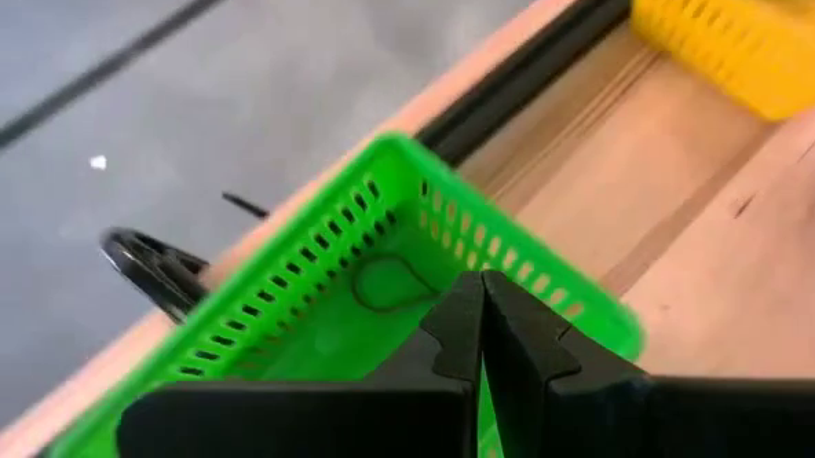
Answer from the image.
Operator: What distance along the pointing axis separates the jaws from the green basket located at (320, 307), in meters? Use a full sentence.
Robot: The green basket located at (320, 307) lies ahead of the gripper tips, along the gripper axis, by 0.073 meters.
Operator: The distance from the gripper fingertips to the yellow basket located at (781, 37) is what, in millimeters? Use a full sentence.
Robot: The gap between the jaw tips and the yellow basket located at (781, 37) is about 164 millimeters.
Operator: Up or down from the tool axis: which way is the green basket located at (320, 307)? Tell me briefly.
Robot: Move the gripper down.
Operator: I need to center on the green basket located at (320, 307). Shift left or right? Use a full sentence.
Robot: Aligning the TCP with the green basket located at (320, 307) requires a shift to the left.
